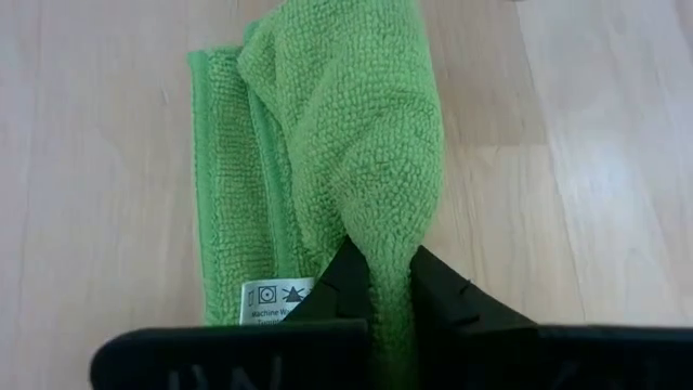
How far left/right must the TCP travel to sit in line with the green towel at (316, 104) in m? Return JSON. Count right as positive.
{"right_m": -0.021}
in gripper frame, up/down to the green towel in m? Return JSON. Use signs: + is down.
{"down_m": -0.045}
What left/right and up/down correction puts the white care label dead ahead of the jaws in m? Return JSON. Positive means right and down.
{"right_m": -0.034, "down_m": 0.010}
How far to go forward till I'm level with the green towel in m? Return JSON.
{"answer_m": 0.020}
